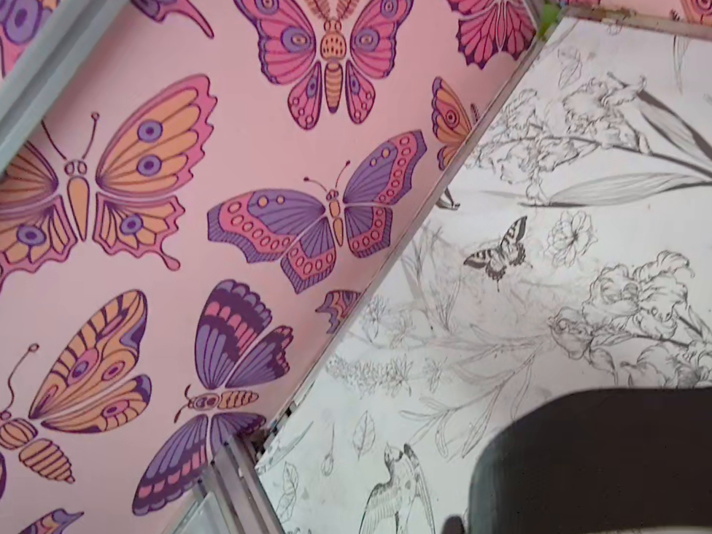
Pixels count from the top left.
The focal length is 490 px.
ok so pixel column 155, row 157 and pixel column 442, row 163, which one is further away from the camera in this shot
Tell me briefly.
Answer: Pixel column 442, row 163 is further away.
If I'm looking through this camera, how far away is pixel column 309, row 296? Roughly is fine. Tell me briefly.
Answer: It's 708 mm away.
Which has the lower depth value, pixel column 359, row 371 or pixel column 89, row 32? Tell me briefly.
Answer: It's pixel column 89, row 32.
What is the Euclidean distance between pixel column 89, row 32 and pixel column 243, row 283? Roughly is fine. Tell me briefly.
Answer: My estimate is 288 mm.
How far is pixel column 77, row 420 from where the picture was taken? Roughly is fine. Tell me briefly.
Answer: 632 mm.
dist pixel column 155, row 157 to pixel column 309, row 296? Roughly is fine. Tell me briefly.
Answer: roughly 250 mm
What distance separates pixel column 243, row 283 from the camera? Roughly is fine. Tell me briefly.
Answer: About 655 mm from the camera.
